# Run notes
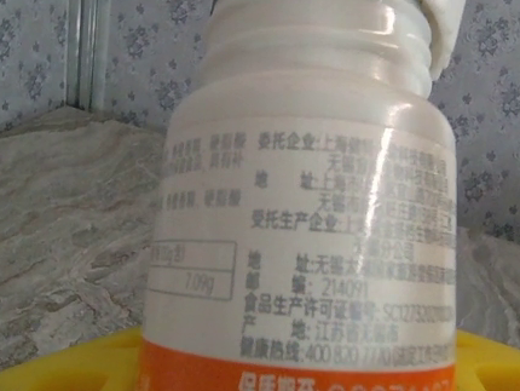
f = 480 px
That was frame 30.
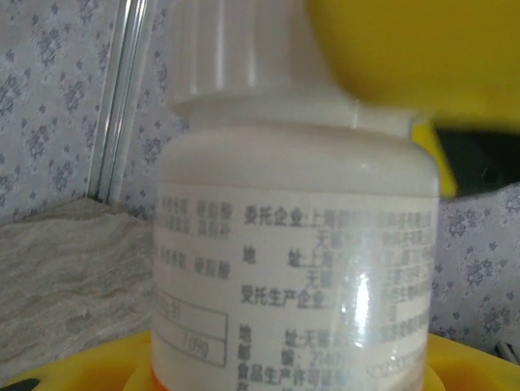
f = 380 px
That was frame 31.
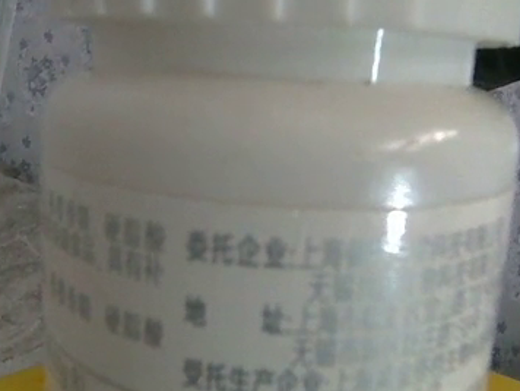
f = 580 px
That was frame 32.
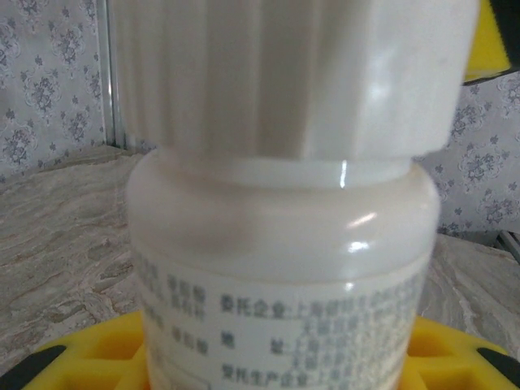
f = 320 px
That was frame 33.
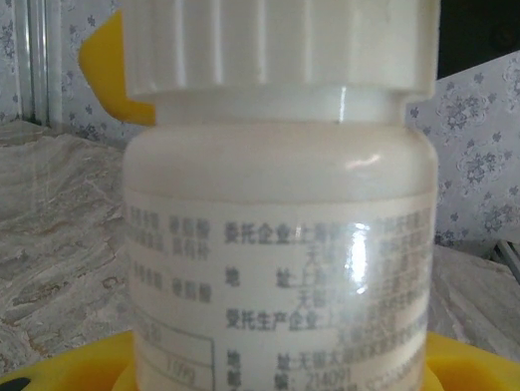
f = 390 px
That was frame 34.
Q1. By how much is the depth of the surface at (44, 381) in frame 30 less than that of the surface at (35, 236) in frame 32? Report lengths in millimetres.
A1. 453 mm

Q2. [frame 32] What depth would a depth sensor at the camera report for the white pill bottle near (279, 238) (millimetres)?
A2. about 48 mm

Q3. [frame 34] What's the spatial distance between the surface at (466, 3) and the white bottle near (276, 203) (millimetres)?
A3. about 79 mm

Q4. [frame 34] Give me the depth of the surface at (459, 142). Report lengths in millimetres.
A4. about 528 mm

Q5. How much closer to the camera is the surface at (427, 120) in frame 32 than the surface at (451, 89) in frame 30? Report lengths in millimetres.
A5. 552 mm

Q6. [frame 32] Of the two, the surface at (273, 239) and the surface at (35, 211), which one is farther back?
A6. the surface at (35, 211)

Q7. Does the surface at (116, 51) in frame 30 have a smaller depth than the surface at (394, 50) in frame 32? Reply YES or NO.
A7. NO

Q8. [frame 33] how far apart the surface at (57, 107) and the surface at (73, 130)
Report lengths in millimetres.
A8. about 53 mm

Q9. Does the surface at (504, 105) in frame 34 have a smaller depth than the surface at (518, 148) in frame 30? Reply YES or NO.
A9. YES

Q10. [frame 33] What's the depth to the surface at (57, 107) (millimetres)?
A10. about 499 mm

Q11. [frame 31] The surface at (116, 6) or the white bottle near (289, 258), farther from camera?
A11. the surface at (116, 6)

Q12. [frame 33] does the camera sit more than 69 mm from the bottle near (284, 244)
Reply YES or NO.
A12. NO

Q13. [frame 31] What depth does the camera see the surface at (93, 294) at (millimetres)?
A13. about 428 mm

